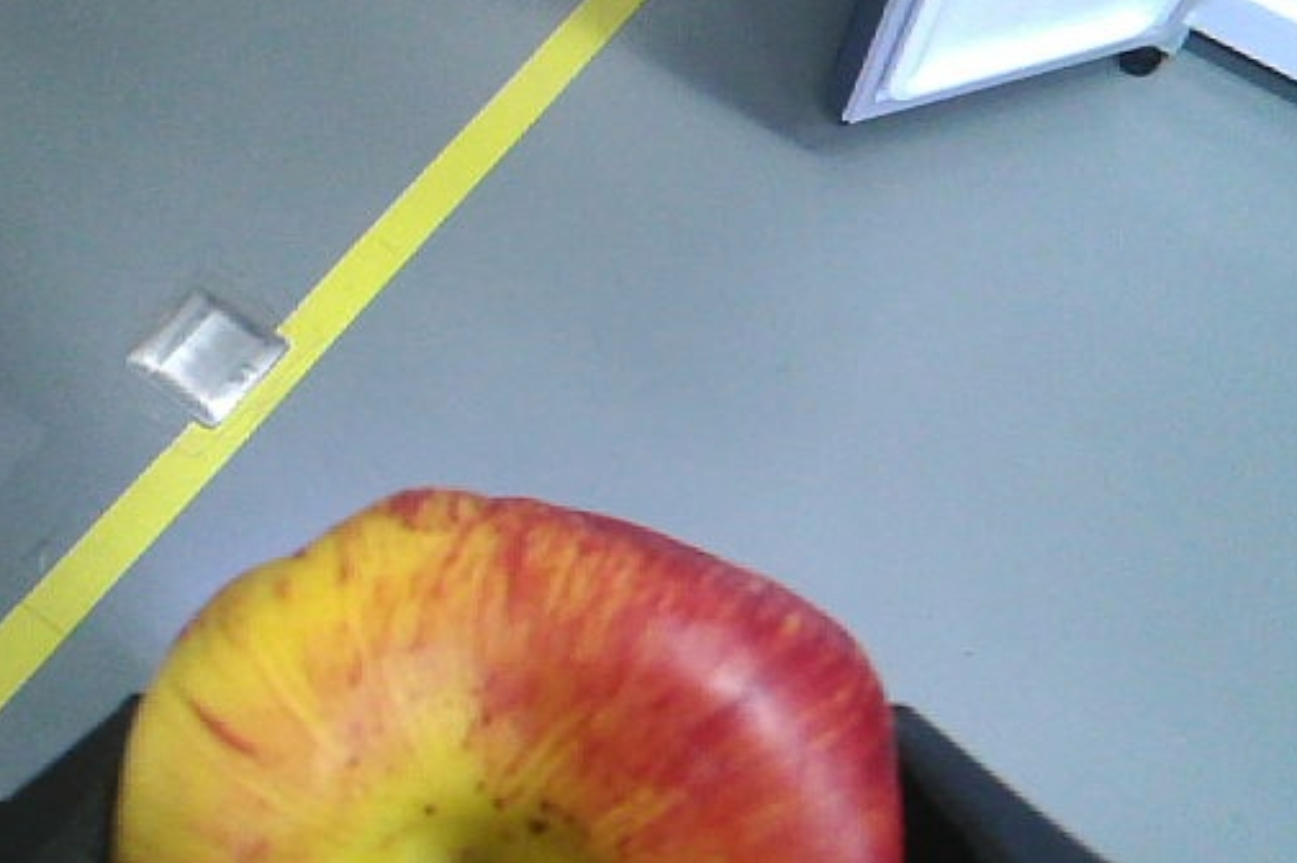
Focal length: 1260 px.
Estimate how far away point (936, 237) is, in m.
1.311
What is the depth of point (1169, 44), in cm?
137.8
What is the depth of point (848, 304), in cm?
127.6
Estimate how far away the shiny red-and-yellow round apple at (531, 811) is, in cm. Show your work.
True size ≈ 6.1 cm
Edges: (119, 811), (900, 811)
Size in pixels = 900 - 119 = 781 px
Distance = focal length * true size / size in pixels = 1260 * 6.1 / 781 = 9.8 cm
